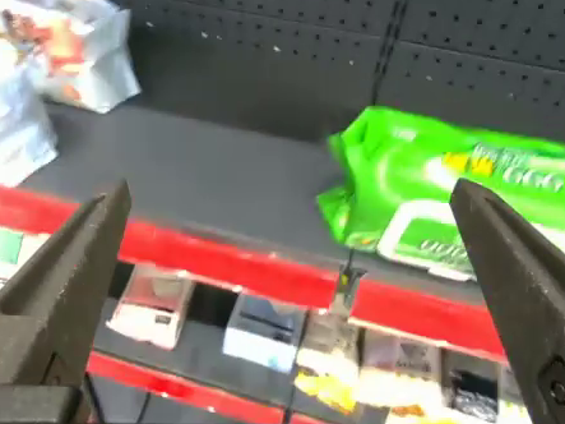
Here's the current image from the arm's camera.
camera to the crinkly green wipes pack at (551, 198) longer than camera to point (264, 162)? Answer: No.
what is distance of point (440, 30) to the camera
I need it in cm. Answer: Looks like 46.6 centimetres.
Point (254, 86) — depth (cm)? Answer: The camera is 47.2 centimetres from point (254, 86).
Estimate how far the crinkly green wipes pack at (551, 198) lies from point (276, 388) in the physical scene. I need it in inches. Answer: 20.4 inches
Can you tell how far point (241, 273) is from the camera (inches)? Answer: Looks like 13.4 inches.
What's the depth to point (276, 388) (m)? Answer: It's 0.657 metres away.
